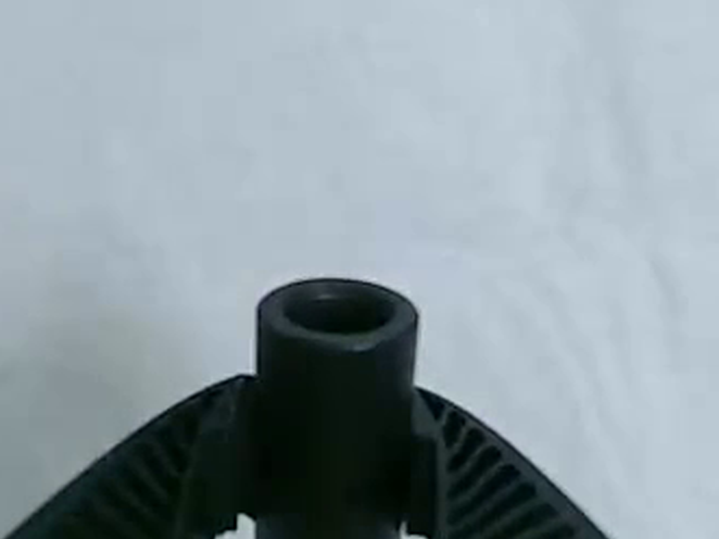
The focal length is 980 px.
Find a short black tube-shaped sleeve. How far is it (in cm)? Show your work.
Position in the image: (335, 346)
Edges: (256, 439), (412, 444)
Apparent span = sqrt((412 - 256)**2 + (444 - 439)**2) = 156 px
Actual span ~ 2.0 cm
Distance = focal length * actual span / apparent span = 980 * 2.0 / 156 = 12.6 cm
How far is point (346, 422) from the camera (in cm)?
12.2
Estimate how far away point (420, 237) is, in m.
0.21
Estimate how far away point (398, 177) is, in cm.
21.1
